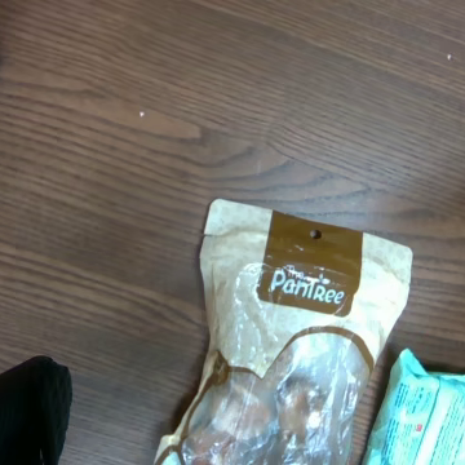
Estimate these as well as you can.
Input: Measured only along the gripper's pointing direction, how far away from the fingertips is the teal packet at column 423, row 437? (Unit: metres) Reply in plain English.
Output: Along the tool axis, the teal packet at column 423, row 437 sits beyond the tool tip by 0.127 metres.
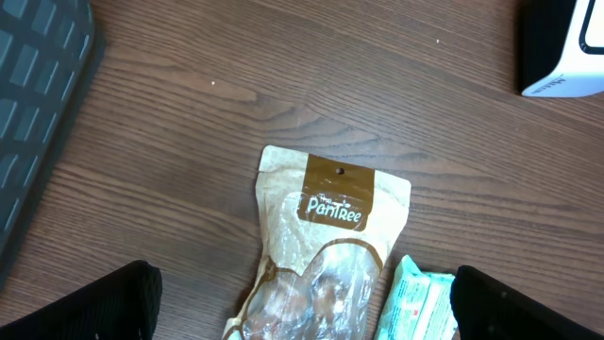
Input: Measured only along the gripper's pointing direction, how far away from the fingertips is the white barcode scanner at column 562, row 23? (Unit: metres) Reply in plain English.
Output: Along the tool axis, the white barcode scanner at column 562, row 23 sits beyond the tool tip by 0.238 metres.
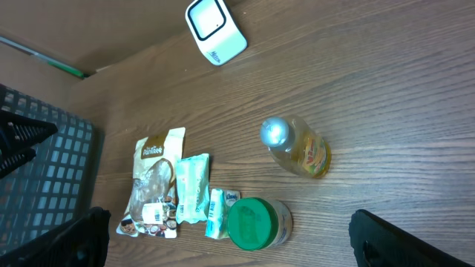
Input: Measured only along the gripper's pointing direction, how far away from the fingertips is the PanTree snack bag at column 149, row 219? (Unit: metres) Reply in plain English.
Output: Along the tool axis, the PanTree snack bag at column 149, row 219 sits beyond the tool tip by 0.289 metres.
